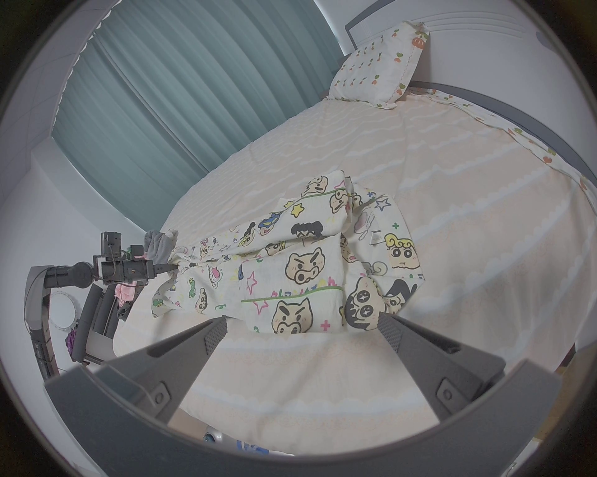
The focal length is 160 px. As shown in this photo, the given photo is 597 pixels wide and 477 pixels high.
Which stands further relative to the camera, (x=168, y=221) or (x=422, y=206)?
(x=168, y=221)

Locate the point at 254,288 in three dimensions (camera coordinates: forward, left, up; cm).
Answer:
(18.9, 5.3, -6.1)

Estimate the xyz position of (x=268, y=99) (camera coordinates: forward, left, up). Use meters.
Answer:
(1.094, 0.251, 1.193)

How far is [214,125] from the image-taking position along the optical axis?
1185mm

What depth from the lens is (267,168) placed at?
1.684 ft

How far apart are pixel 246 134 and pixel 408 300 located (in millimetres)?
1669

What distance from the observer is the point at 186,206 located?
931 millimetres

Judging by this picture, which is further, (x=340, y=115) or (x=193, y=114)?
(x=193, y=114)

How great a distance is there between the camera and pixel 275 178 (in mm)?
438

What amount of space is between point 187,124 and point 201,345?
182.3cm

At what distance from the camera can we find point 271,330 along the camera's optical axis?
0.546 feet

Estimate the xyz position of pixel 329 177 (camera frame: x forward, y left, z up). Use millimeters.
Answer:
(238, -49, 95)

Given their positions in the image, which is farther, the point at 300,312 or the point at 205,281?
the point at 205,281

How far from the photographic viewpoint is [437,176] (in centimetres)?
18.3

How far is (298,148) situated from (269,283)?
464 mm

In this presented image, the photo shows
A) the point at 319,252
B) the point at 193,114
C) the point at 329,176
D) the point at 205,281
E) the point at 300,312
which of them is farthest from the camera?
the point at 193,114

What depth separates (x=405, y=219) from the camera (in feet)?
0.59

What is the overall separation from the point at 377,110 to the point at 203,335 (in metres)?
0.69

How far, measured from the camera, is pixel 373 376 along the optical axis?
0.11m

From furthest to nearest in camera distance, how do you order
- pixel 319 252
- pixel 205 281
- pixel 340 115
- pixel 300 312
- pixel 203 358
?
1. pixel 340 115
2. pixel 205 281
3. pixel 319 252
4. pixel 300 312
5. pixel 203 358

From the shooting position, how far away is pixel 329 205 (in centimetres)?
21.8

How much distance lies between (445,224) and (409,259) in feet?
0.21

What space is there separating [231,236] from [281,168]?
251 millimetres
